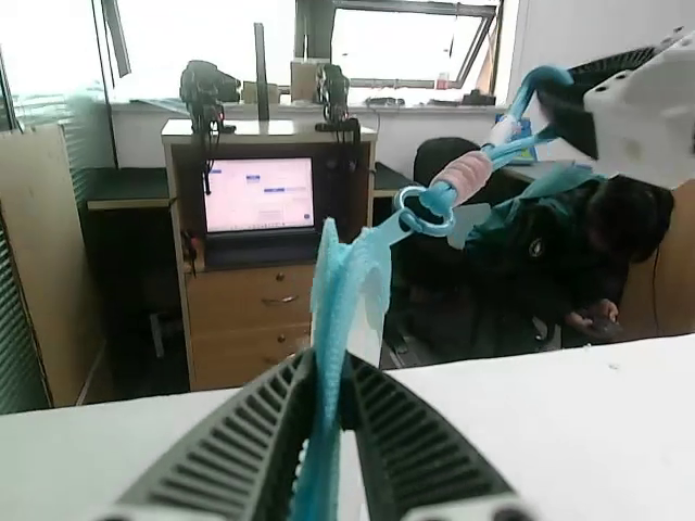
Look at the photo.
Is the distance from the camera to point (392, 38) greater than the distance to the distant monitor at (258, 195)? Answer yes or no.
yes

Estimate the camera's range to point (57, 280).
approximately 4.1 ft

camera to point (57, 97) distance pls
approximately 4.7 ft

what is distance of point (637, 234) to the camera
approximately 4.5 ft

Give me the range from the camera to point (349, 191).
approximately 4.9 ft

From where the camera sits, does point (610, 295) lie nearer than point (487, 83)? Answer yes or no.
yes

